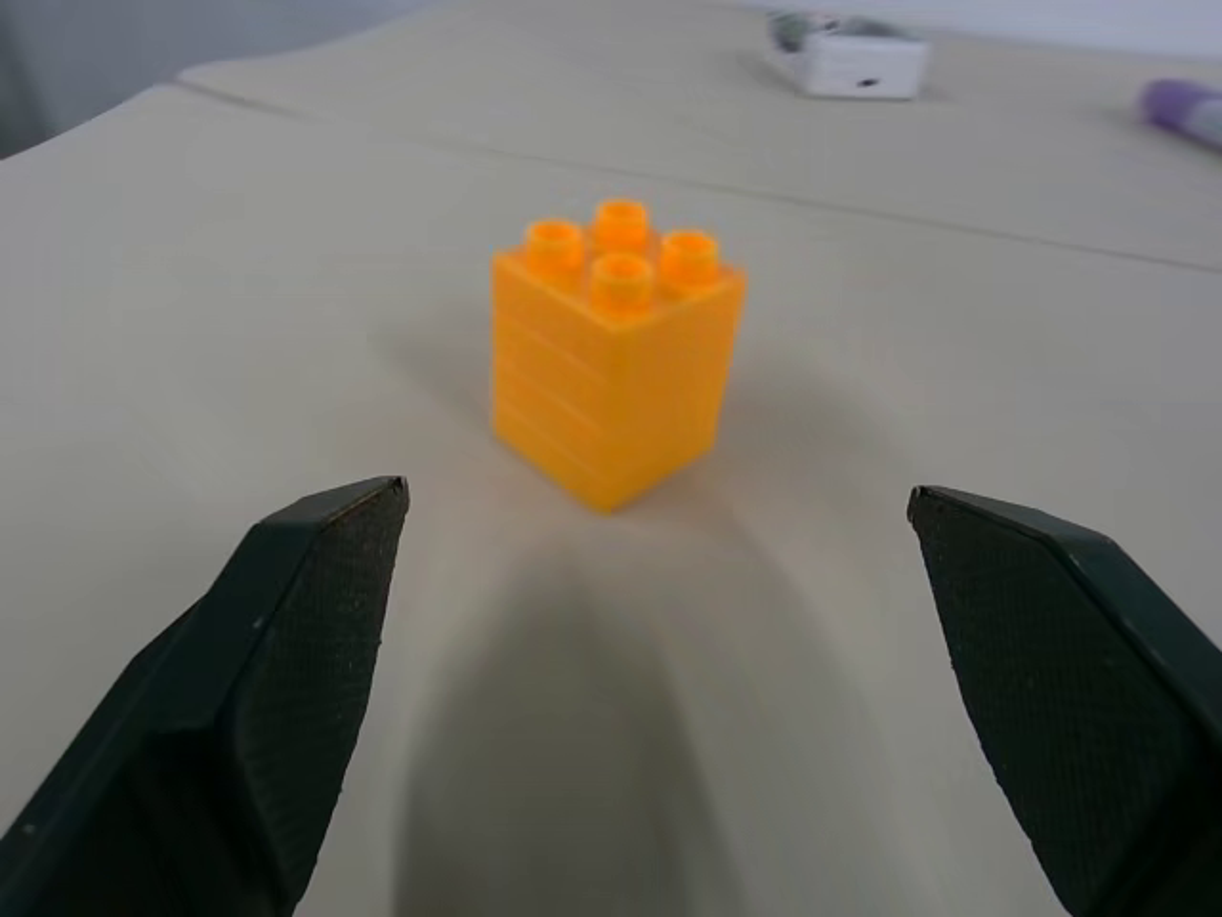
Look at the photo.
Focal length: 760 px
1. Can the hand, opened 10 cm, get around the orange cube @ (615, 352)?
Yes
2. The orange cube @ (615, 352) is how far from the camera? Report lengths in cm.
12.0
